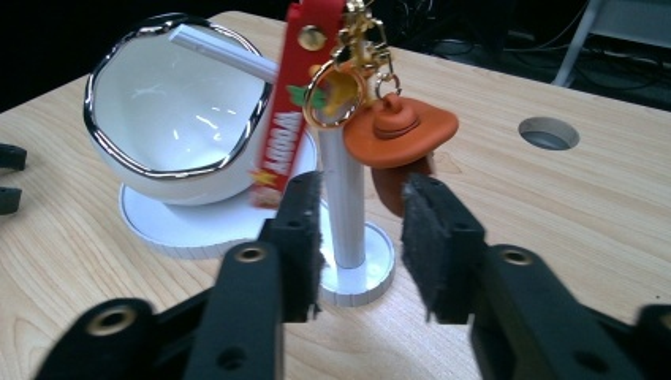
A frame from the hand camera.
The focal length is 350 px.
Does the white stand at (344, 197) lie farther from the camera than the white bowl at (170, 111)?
Nope
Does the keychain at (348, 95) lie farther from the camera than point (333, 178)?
Nope
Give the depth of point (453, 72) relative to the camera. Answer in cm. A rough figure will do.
40 cm
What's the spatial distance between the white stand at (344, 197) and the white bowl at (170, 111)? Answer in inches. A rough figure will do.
7 in
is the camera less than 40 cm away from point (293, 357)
Yep
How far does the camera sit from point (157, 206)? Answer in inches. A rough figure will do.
11 in
